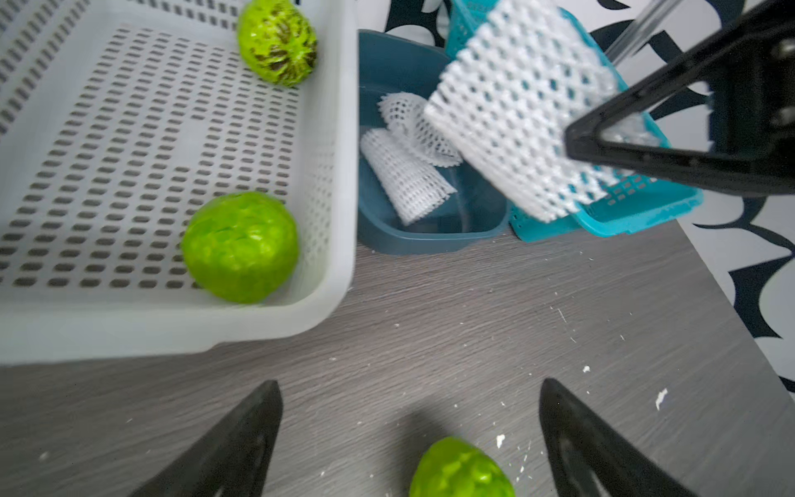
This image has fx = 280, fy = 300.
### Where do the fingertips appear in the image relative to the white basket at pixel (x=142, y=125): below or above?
below

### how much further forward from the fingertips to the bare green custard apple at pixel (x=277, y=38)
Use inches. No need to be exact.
approx. 10 in

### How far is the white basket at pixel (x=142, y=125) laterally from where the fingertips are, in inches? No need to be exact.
9 in left

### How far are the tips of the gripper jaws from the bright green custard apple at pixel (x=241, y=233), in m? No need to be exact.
approx. 0.14 m

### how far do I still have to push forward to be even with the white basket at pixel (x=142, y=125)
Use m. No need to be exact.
approx. 0.20 m

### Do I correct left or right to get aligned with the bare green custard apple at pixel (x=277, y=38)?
left

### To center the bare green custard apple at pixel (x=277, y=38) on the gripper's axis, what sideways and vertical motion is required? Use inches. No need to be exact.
5 in left / 5 in up

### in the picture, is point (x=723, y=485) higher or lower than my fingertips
lower

